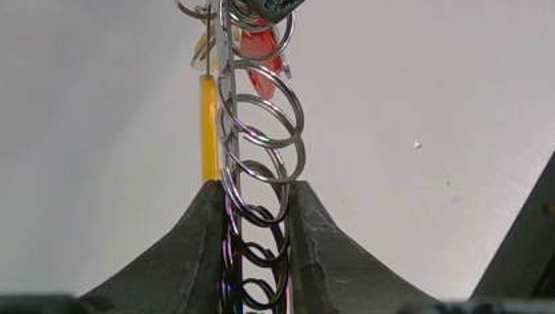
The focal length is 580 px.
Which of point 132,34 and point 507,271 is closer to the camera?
point 507,271

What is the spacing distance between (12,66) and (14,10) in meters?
0.039

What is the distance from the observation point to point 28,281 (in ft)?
1.133

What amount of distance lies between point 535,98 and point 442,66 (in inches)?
2.32

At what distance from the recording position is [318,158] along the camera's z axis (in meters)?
0.349

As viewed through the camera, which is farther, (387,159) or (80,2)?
(80,2)

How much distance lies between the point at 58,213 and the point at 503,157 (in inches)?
10.67

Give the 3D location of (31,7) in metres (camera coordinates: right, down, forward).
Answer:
(-0.163, -0.099, 0.372)

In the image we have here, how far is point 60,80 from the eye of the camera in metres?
0.363

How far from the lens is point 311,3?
1.196 feet

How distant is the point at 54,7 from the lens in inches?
14.62

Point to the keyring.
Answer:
(262, 128)

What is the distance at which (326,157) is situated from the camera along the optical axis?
0.349m

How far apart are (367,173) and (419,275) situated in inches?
2.60

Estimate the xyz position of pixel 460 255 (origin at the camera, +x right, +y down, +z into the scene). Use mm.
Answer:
(106, 57, 338)

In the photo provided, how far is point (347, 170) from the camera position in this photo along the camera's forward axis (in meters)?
0.348

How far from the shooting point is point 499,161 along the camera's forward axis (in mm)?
346
